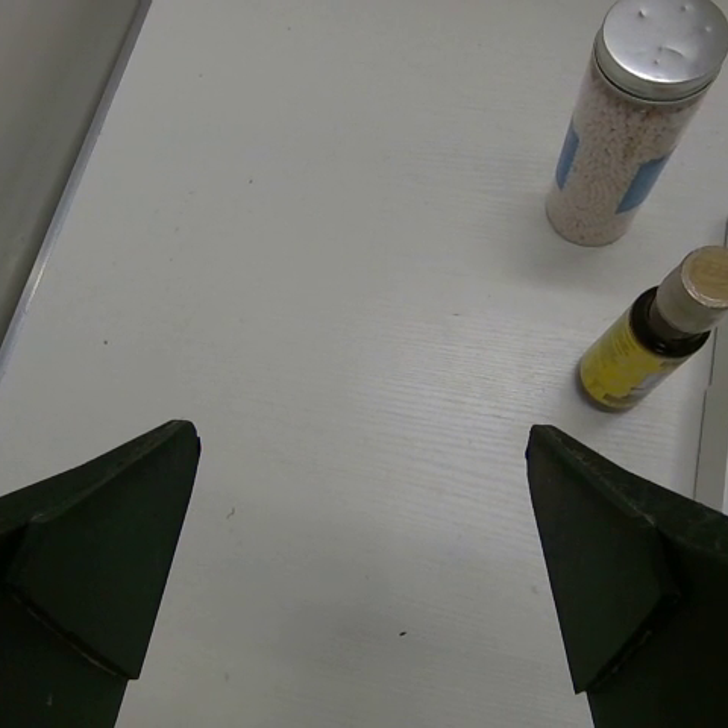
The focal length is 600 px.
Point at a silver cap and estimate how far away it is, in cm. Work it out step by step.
Pixel: (663, 46)
Opposite edges: (595, 50), (727, 50)
Size in the image = 727 - 595 = 132 px
Actual size ≈ 5.7 cm
Distance from the camera = focal length · actual size / size in the image = 600 · 5.7 / 132 = 25.9 cm
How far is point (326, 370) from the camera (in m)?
0.393
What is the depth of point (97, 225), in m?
0.443
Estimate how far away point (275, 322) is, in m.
0.406
